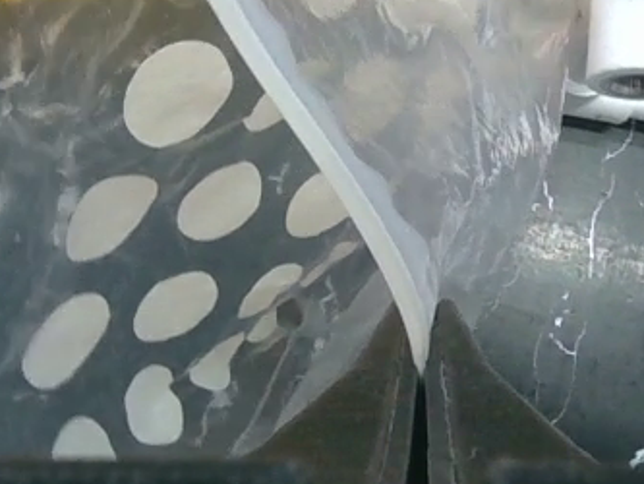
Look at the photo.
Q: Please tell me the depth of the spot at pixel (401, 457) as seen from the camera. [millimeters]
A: 83 millimeters from the camera.
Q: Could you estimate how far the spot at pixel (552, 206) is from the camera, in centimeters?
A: Looks like 41.2 centimeters.
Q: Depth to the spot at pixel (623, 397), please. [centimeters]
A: Looks like 40.1 centimeters.
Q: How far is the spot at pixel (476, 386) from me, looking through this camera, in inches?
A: Its depth is about 4.0 inches.
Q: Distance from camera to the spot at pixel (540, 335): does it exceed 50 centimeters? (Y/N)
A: N
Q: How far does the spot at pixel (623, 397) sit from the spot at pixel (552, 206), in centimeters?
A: Approximately 10.1 centimeters.
